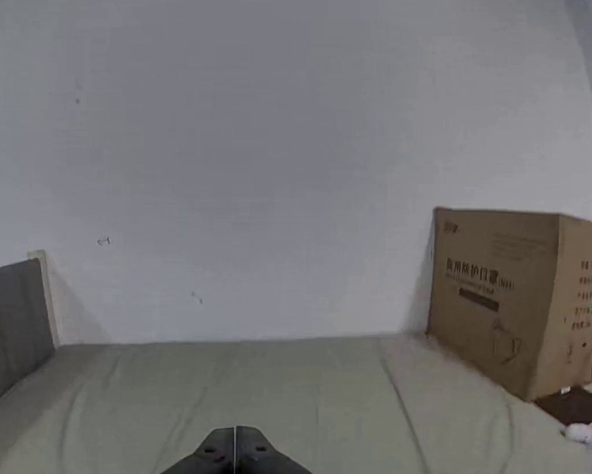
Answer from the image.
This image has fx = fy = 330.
> The spot at (31,454) is how far from the camera? Round it.
15 inches
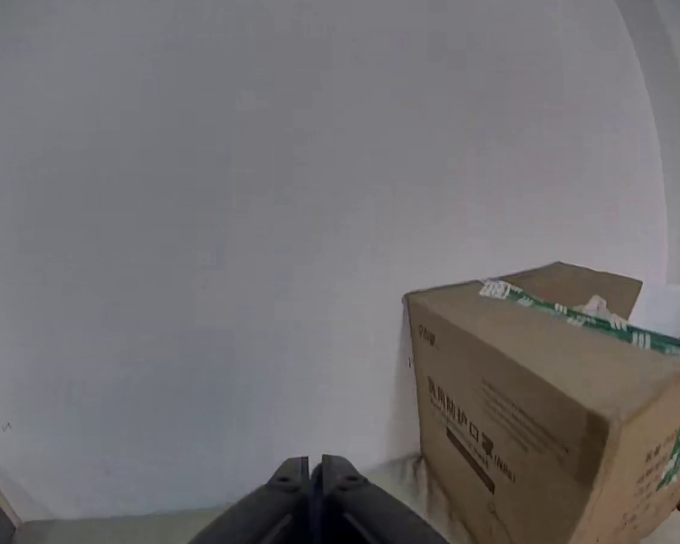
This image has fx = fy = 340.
> The spot at (477,82) is how far from the camera? Round it.
31 inches
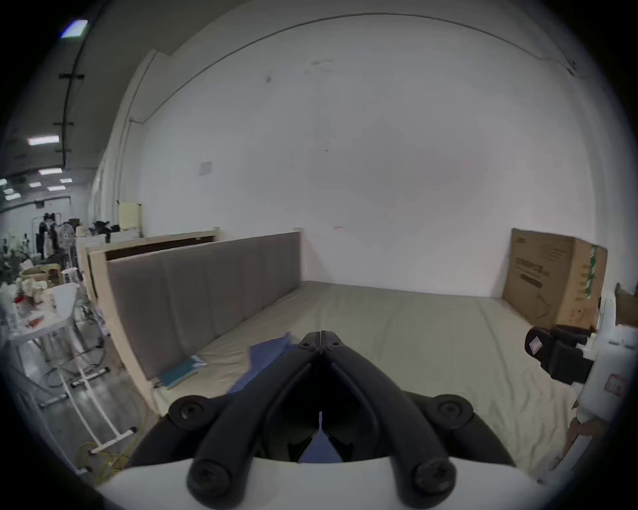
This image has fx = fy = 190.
> The spot at (370,226) is how far from the camera? Round it.
46 inches
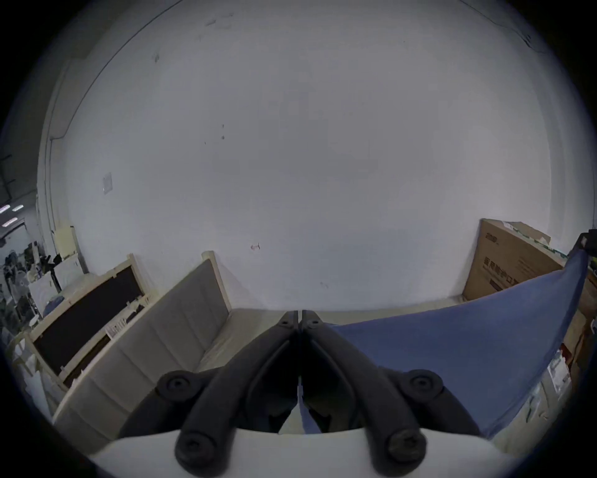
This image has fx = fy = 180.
> The spot at (245,298) is how far from the camera? Round it.
38 inches
